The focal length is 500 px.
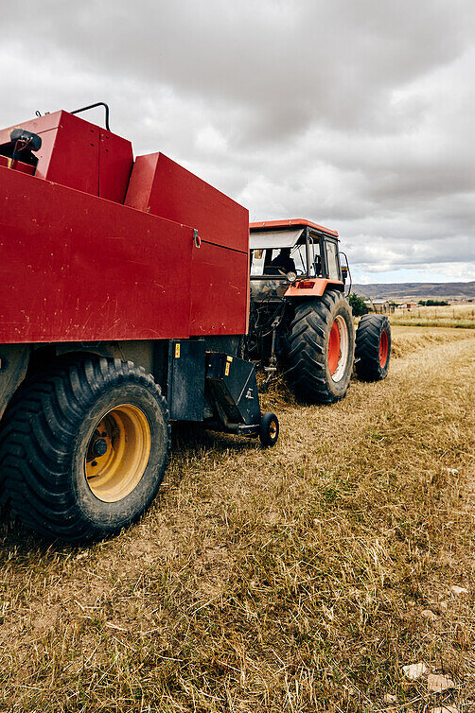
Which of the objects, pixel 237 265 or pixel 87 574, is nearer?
pixel 87 574

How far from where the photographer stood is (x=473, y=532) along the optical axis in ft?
9.53

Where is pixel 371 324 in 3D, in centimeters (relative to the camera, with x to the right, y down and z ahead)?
(198, -51, 762)

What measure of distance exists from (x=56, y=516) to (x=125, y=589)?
457mm

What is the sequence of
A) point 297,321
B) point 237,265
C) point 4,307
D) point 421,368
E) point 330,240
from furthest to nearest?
point 421,368, point 330,240, point 297,321, point 237,265, point 4,307

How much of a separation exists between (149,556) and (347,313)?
467cm

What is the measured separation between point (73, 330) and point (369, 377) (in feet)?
20.0

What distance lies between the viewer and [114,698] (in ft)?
5.47

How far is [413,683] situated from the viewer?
1.80 metres

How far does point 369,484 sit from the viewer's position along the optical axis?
3.46 m

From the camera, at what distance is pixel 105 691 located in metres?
1.70

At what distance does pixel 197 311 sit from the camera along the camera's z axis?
3.59 m

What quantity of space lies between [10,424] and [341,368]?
494 centimetres

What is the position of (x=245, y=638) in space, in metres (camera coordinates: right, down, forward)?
(0.02, 1.03, 1.98)

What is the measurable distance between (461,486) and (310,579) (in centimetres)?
169

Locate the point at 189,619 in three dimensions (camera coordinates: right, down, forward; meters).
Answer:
(-0.19, 1.01, 2.05)

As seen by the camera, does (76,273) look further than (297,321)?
No

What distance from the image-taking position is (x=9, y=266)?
208 centimetres

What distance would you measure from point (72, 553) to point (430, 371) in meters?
7.71

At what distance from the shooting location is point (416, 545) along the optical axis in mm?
2740

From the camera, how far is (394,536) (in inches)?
110

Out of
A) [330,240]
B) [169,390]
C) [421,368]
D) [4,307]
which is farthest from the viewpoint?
[421,368]

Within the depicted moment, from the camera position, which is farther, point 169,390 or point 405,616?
point 169,390
